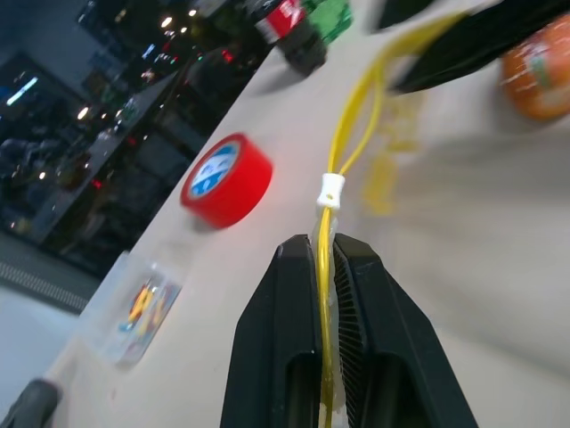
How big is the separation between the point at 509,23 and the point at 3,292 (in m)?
0.77

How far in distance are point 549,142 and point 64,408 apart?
532 mm

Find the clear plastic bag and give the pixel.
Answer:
[134, 312]

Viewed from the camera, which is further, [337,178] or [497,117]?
[497,117]

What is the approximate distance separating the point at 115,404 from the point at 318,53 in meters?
0.48

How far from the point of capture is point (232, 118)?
0.61 meters

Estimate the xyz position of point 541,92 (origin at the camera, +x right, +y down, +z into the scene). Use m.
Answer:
(0.145, -0.071, 0.196)

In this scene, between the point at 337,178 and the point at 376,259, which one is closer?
the point at 376,259

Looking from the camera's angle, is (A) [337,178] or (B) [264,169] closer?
(A) [337,178]

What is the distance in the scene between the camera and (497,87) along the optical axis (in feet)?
0.81

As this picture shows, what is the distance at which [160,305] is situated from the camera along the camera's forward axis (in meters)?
0.38

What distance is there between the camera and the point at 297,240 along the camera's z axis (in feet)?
0.28

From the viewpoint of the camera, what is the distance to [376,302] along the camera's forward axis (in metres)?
0.07

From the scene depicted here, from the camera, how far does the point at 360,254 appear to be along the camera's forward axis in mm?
79

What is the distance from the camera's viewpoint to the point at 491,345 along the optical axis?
16.1 centimetres

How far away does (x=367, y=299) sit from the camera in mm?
68

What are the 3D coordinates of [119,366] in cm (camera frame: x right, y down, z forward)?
(-18.1, 16.3, 38.0)

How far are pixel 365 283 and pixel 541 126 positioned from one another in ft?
0.69
